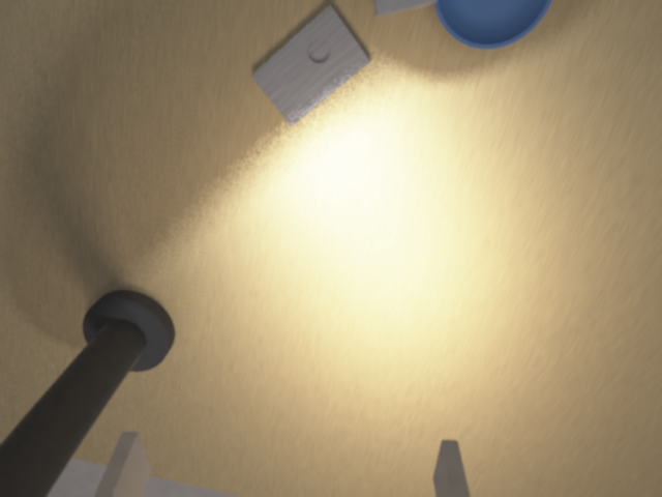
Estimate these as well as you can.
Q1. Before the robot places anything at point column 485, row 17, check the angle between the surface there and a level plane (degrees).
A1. 1

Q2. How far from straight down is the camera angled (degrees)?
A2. 25

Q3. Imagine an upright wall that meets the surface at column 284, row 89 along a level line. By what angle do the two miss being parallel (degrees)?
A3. 90

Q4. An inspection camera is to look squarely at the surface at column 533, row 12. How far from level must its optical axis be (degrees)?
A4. 42

